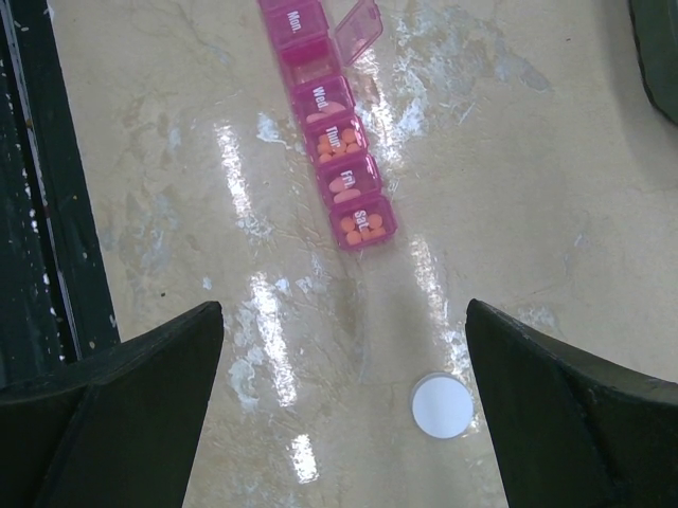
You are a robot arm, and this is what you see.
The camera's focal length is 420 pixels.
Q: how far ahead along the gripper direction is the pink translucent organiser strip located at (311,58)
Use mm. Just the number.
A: 213
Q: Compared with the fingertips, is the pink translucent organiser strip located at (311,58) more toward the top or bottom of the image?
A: top
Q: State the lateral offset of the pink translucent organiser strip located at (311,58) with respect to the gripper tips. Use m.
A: left 0.024
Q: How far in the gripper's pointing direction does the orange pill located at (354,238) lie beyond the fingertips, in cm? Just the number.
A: 10.2
